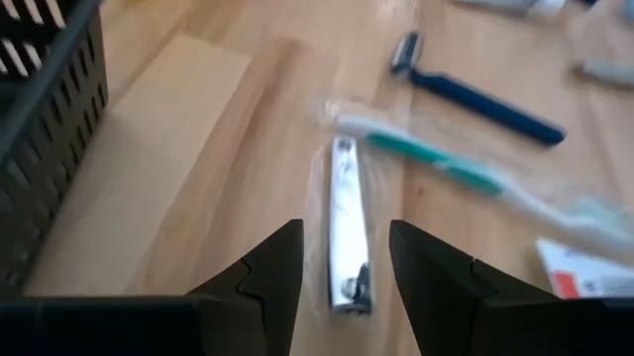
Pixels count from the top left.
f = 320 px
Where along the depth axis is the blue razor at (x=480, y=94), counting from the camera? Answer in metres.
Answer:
0.19 metres
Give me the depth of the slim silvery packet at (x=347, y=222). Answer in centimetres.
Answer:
13 centimetres
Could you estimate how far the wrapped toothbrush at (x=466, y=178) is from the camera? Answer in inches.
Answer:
6 inches
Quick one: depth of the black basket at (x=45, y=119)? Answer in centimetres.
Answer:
9 centimetres
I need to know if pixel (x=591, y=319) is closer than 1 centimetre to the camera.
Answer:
No
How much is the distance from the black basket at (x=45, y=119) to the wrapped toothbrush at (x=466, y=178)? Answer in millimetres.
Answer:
171 millimetres
